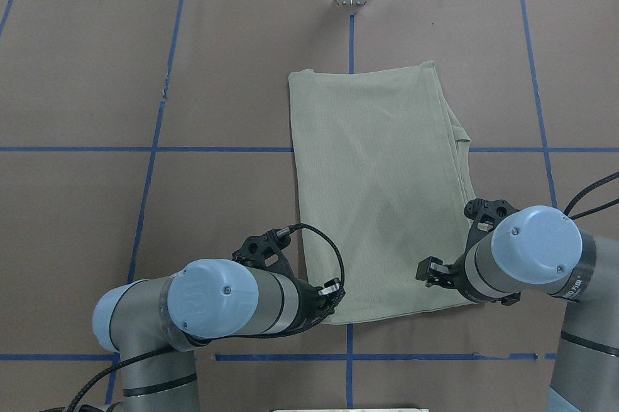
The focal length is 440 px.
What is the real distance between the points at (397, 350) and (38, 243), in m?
0.693
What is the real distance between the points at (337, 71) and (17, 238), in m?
0.706
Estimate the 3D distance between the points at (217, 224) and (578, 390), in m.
0.649
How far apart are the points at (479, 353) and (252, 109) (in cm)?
65.5
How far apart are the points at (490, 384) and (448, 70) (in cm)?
64.3
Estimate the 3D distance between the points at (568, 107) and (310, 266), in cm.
64.3
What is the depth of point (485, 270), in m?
0.505
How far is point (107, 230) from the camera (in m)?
0.830
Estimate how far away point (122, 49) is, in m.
0.981
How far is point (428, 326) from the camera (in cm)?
78.0
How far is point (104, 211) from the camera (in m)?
0.852
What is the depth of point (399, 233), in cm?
82.7
